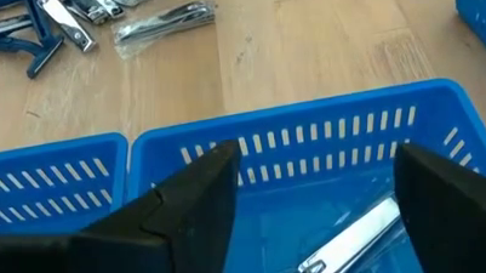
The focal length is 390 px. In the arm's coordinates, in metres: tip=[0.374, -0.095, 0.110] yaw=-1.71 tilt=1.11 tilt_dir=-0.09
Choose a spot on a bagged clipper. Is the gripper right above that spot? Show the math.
Bagged clipper: at (353, 240)
Going straight down, the gripper lands at: (320, 266)
Gap right in the image ≈ 0.015 m
Gap up in the image ≈ 0.012 m
Image right, in the arm's axes = (cos(yaw), sin(yaw)) = (cos(-1.71), sin(-1.71)) = (-0.139, -0.990)
Image up, in the arm's axes = (-sin(yaw), cos(yaw)) = (0.990, -0.139)
Move = gap right × image right + gap up × image up = 0.015 × (-0.139, -0.990) + 0.012 × (0.990, -0.139) = (0.010, -0.017) m
New position = tip + move = (0.374, -0.095) + (0.010, -0.017) = (0.384, -0.112) m
Length of the move = √(0.010² + (-0.017)²) = 0.01972 m
Lined up (within 0.02 m)? 0.01972 < 0.02, so yes
